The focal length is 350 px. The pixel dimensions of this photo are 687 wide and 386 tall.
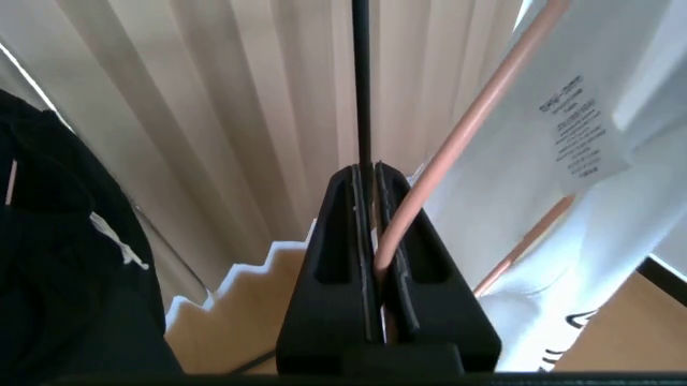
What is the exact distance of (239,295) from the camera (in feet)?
4.666

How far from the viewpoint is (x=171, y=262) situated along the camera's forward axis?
115.2cm

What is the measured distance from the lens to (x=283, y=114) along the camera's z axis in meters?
0.998

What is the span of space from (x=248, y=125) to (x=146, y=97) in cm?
26.5

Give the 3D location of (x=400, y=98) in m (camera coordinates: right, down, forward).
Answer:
(0.198, -0.310, 1.136)

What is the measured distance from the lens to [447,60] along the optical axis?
44.22 inches

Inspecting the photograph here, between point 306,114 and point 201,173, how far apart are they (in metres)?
0.347

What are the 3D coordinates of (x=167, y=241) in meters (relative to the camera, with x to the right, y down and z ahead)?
(-0.538, 0.152, 1.085)

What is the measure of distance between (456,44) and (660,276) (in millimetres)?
1121

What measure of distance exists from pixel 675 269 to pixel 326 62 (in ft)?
4.569

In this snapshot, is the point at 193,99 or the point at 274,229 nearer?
the point at 193,99

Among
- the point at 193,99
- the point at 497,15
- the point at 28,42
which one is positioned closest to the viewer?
the point at 28,42

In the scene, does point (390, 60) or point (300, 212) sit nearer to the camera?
point (390, 60)

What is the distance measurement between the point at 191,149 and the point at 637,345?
5.019 ft

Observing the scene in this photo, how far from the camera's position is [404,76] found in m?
1.074

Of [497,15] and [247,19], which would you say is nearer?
[247,19]

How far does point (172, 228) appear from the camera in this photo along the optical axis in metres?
1.063

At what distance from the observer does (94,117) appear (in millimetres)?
736

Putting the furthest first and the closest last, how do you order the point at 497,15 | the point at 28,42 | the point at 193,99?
the point at 497,15, the point at 193,99, the point at 28,42

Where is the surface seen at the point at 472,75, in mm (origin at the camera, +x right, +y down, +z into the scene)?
(482, -428, 1261)

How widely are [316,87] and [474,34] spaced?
56.1 centimetres

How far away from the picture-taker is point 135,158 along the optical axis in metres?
0.847

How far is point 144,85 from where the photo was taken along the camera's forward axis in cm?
75.8
